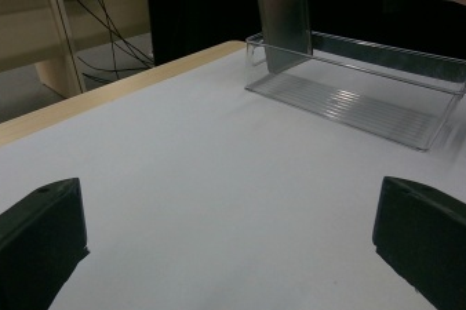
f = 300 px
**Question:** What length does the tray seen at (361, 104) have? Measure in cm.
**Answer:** 25.2 cm

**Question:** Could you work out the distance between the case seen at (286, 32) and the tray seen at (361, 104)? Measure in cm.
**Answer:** 14.8 cm

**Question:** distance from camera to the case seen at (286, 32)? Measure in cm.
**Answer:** 43.0 cm

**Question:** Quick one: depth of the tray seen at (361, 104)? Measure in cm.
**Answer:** 39.4 cm

